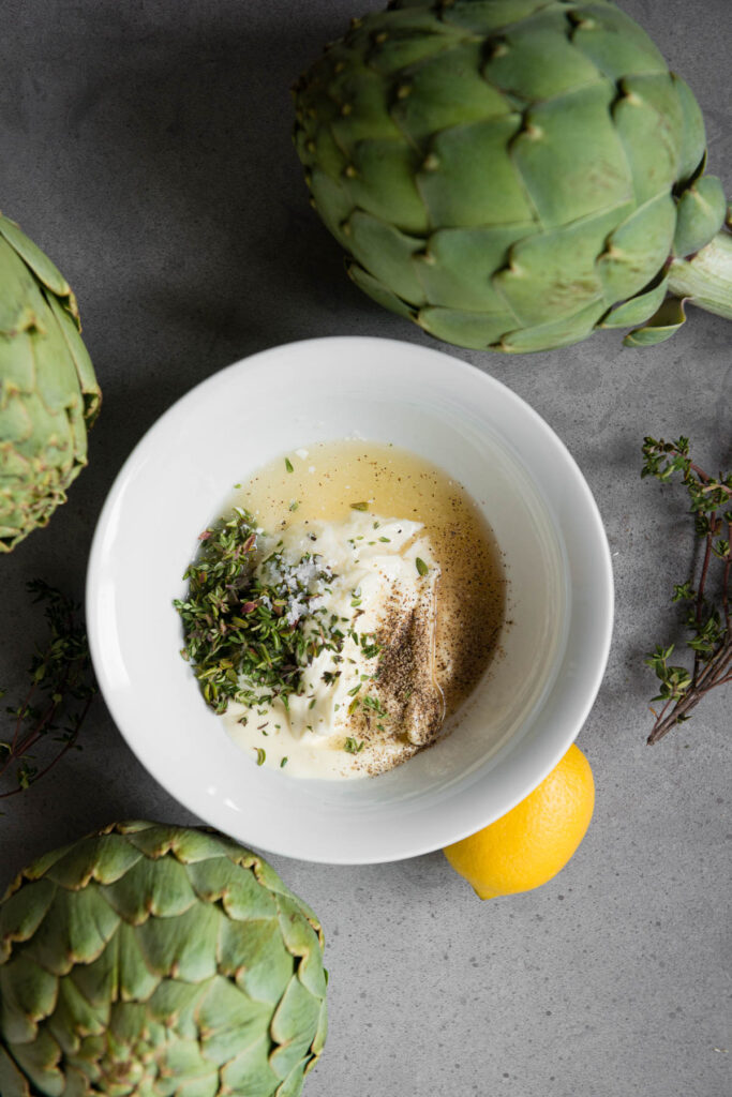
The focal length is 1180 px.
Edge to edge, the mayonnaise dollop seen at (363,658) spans 71 mm.
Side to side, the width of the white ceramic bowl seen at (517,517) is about 180 mm.
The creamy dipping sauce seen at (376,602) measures 122 mm across.
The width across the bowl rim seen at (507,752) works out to 173 mm.
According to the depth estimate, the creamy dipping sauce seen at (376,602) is 429 mm from the camera.
